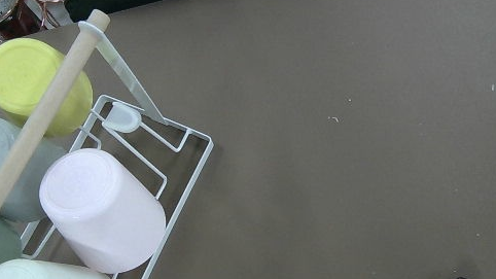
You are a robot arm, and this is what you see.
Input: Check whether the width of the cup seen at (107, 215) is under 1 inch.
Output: no
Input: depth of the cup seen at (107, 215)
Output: 12.5 inches
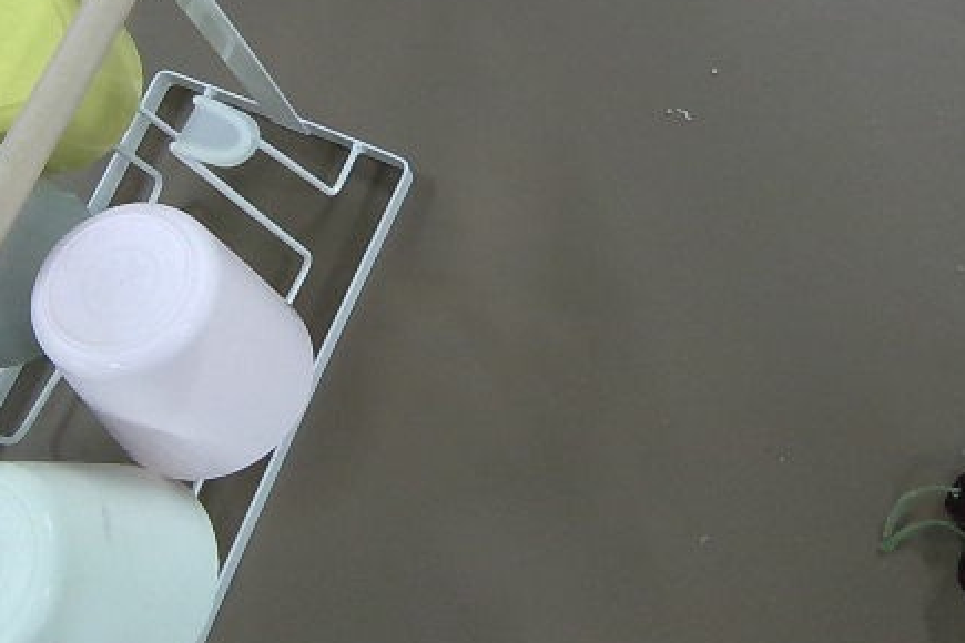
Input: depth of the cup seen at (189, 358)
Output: 11.8 inches
